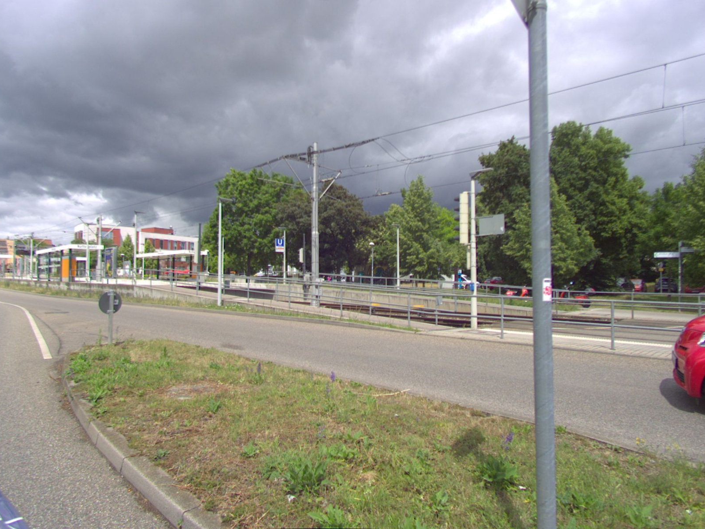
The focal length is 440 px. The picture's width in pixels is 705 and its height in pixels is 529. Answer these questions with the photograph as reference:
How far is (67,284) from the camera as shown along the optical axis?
31164 mm

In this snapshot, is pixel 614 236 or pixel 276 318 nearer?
pixel 276 318

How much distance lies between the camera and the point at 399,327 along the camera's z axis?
11105 mm

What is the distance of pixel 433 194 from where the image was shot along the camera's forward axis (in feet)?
111

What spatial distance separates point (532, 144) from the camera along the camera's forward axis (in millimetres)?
1978

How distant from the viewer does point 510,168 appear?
106 feet

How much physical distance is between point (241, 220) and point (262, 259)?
36.9 ft

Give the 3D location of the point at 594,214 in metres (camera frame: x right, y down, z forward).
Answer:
(18.14, -3.70, 34.26)

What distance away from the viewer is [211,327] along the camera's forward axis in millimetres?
11528

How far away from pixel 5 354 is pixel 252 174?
43.0 metres

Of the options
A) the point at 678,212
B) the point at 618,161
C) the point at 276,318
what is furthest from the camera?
the point at 618,161

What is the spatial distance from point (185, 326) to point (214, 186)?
136ft

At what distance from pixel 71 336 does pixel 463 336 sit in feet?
29.0

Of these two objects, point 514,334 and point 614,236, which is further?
point 614,236

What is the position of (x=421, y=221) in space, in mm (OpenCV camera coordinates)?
(5192, -3158, 33603)

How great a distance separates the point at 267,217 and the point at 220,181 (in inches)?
404

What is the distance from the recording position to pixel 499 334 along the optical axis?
34.2 feet

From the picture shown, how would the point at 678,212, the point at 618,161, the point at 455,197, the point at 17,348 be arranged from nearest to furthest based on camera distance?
1. the point at 17,348
2. the point at 455,197
3. the point at 678,212
4. the point at 618,161

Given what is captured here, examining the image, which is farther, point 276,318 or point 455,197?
point 276,318

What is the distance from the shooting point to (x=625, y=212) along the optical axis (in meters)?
33.8

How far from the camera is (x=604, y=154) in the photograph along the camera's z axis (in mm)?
33024

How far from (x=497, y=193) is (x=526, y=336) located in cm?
2890

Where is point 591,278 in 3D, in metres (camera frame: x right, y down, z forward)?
(18.48, 1.06, 35.32)
